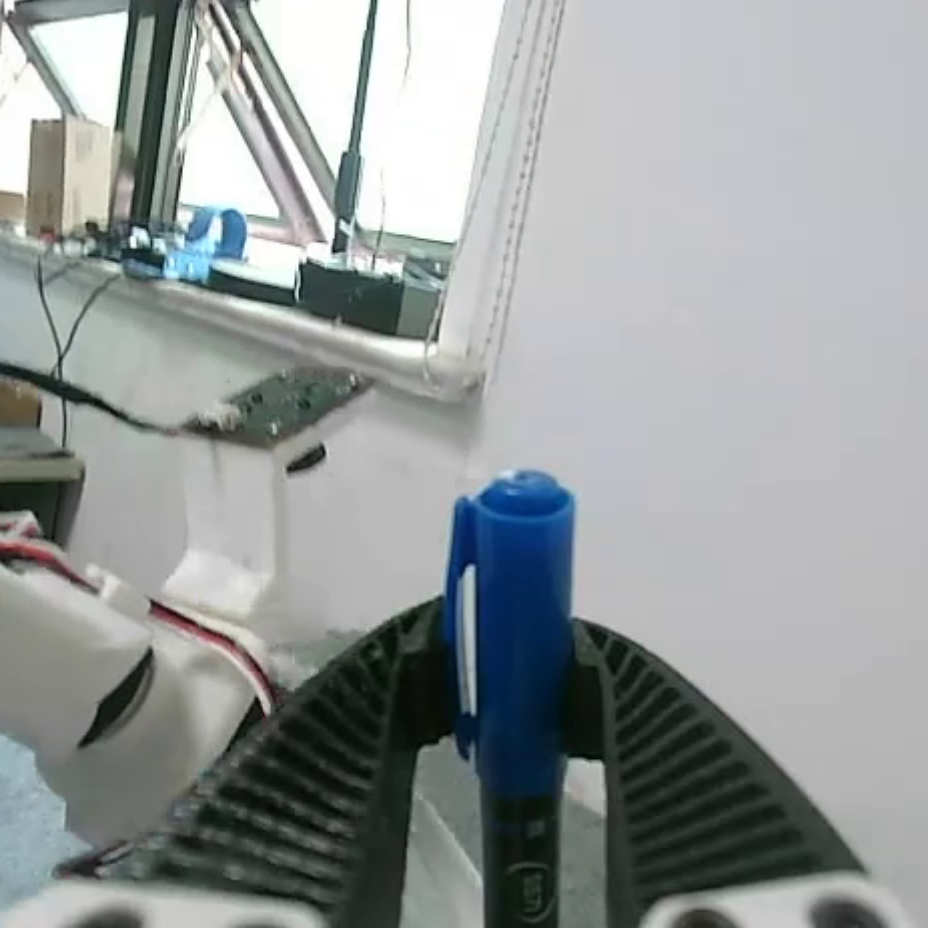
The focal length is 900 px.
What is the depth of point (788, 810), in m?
0.09
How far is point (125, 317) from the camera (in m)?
1.15
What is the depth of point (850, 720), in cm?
51.5
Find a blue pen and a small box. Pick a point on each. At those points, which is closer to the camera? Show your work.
Blue pen: pixel (514, 532), depth ≈ 10.9 cm
Small box: pixel (73, 151), depth ≈ 140.0 cm
Comparison: 10.9 < 140.0
Answer: blue pen
